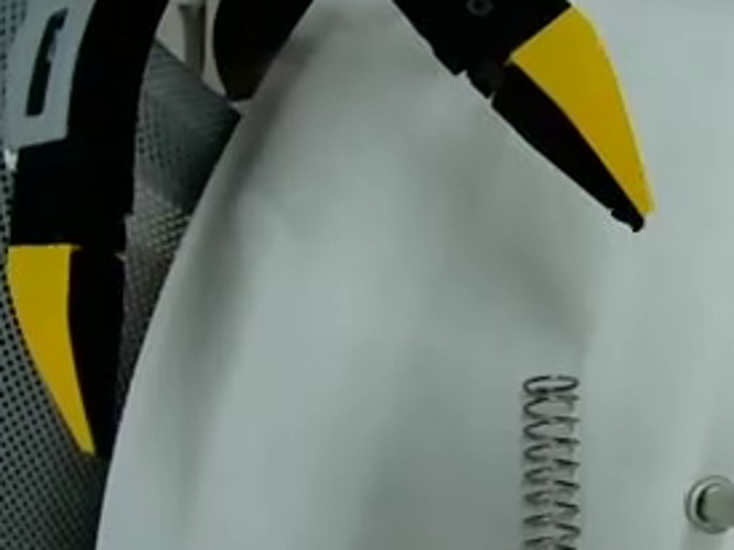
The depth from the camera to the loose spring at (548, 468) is 14.1 cm.
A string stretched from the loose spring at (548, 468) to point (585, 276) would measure 5.8 cm.
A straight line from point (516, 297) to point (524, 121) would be 6.5 cm long.
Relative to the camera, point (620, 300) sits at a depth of 15.4 cm.
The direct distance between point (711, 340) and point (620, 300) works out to 3.0 cm.
